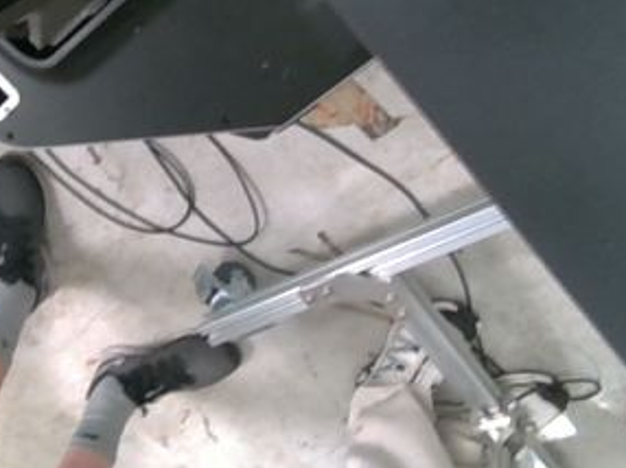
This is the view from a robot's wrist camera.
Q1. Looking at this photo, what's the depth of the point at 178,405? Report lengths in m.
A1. The point at 178,405 sits 1.763 meters from the camera.

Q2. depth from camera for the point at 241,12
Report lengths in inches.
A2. The point at 241,12 lies at roughly 34.0 inches from the camera.

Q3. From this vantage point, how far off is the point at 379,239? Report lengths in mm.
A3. From where the picture was taken, the point at 379,239 is about 1364 millimeters away.

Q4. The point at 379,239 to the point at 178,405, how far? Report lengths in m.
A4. The distance from the point at 379,239 to the point at 178,405 is 0.656 meters.

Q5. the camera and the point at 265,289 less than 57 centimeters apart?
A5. no

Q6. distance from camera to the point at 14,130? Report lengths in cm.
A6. From the lens, the point at 14,130 is about 95.2 centimeters away.

